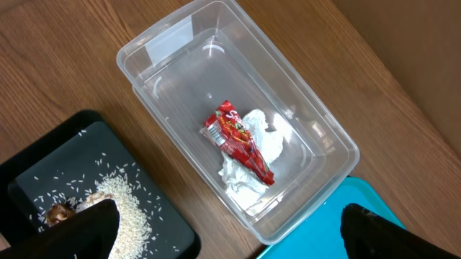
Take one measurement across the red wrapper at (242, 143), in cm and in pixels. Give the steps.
Physical size: about 12.4 cm
Opposite edges: (212, 113), (273, 174)
Size in the image = sqrt((273 - 212)^2 + (174 - 113)^2) = 86 px
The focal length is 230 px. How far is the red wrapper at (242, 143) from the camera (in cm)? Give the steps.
Distance from the camera = focal length * physical size / size in the image = 230 * 12.4 / 86 = 33.2 cm
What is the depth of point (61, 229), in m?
0.067
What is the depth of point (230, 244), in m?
0.377
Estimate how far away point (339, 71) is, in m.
0.461
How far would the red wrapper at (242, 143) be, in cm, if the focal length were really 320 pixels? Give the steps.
Distance from the camera = focal length * physical size / size in the image = 320 * 12.4 / 86 = 46.1 cm
